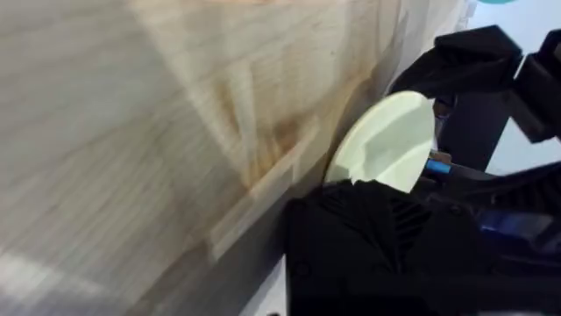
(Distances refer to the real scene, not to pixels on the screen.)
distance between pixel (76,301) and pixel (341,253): 9.3 centimeters
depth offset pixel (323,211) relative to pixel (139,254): 7.5 centimeters
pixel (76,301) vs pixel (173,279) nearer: pixel (76,301)
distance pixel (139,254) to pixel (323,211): 9.4 centimeters
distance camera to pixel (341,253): 12.9 centimeters
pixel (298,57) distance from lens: 12.1 centimeters
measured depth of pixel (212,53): 8.0 centimeters
